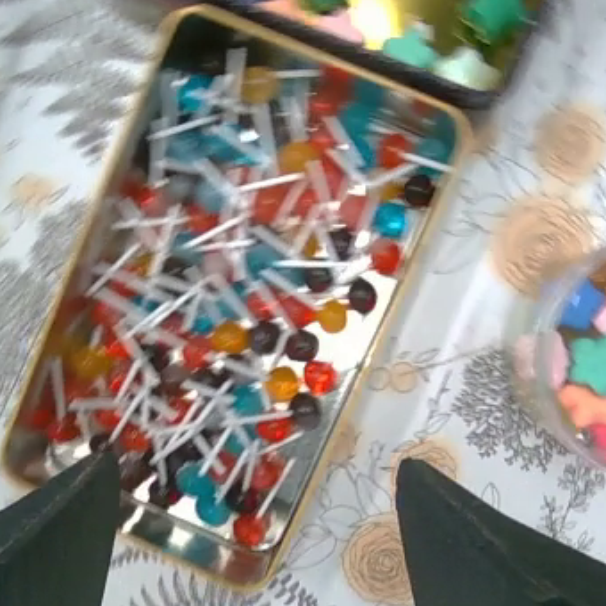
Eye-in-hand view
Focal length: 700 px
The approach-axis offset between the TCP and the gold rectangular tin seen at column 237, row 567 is 42 millimeters.
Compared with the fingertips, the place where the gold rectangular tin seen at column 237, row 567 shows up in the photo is lower.
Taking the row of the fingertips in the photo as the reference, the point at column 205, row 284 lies above it.
